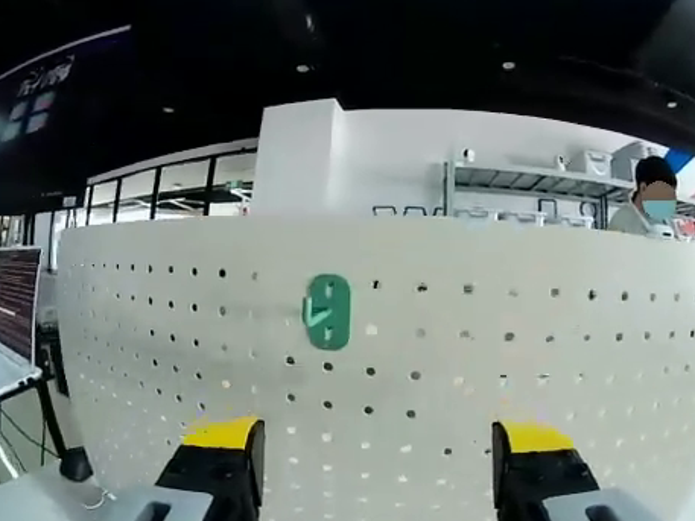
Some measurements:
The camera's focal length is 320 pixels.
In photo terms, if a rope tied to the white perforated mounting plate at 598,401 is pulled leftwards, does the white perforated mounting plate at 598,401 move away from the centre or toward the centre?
toward the centre
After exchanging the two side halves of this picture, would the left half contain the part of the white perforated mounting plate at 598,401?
yes
